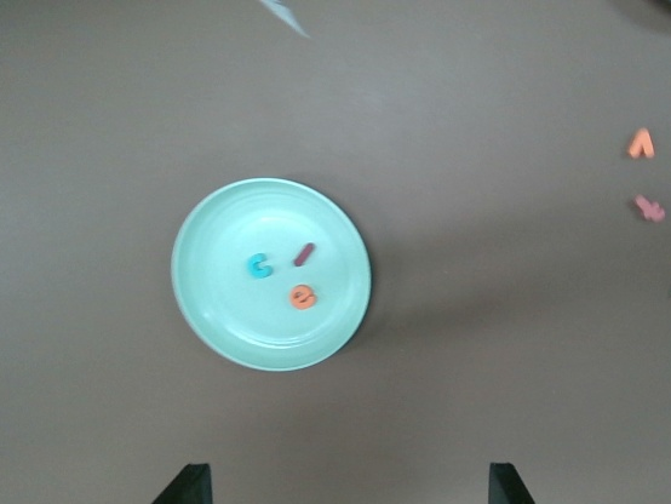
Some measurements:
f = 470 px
The true width of the green plate at (x=245, y=239) is 0.197m.
The estimated depth of the green plate at (x=245, y=239) from the camera is 0.478m.
